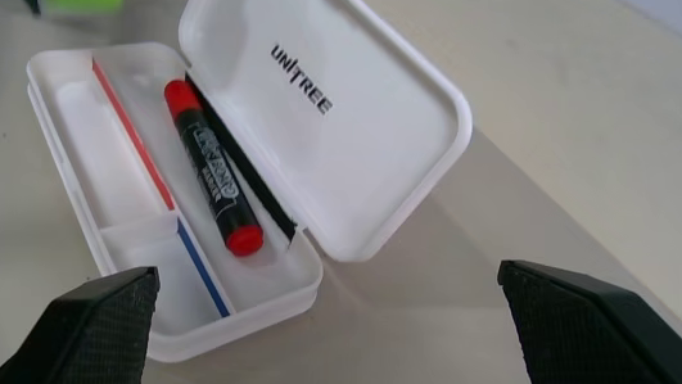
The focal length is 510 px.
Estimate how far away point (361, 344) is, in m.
0.219
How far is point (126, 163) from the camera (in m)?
0.263
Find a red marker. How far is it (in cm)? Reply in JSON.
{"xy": [242, 233], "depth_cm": 22.8}
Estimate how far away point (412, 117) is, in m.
0.205
